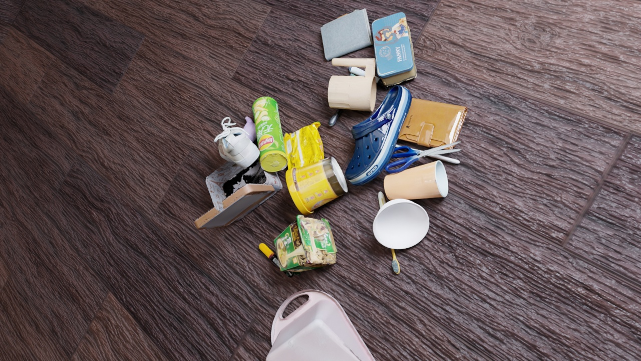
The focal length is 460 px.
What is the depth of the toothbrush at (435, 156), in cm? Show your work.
Edges: (395, 146), (460, 151)
Real size parallel to the image plane ≈ 14.6 cm
Size in the image = √((460 - 395)² + (151 - 146)²) = 65 px
Depth = focal length · real size / size in the image = 460 · 14.6 / 65 = 103.3 cm
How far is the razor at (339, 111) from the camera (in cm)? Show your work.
Edges: (354, 74), (330, 127)
Real size parallel to the image plane ≈ 14.7 cm
Size in the image = √((354 - 330)² + (127 - 74)²) = 58 px
Depth = focal length · real size / size in the image = 460 · 14.7 / 58 = 116.6 cm
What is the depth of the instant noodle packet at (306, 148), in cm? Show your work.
Edges: (302, 127), (307, 165)
Real size parallel to the image plane ≈ 9.8 cm
Size in the image = √((307 - 302)² + (165 - 127)²) = 38 px
Depth = focal length · real size / size in the image = 460 · 9.8 / 38 = 118.6 cm
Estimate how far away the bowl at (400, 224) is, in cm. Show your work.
Edges: (372, 224), (429, 224)
Real size parallel to the image plane ≈ 12.2 cm
Size in the image = 429 - 372 = 57 px
Depth = focal length · real size / size in the image = 460 · 12.2 / 57 = 98.5 cm
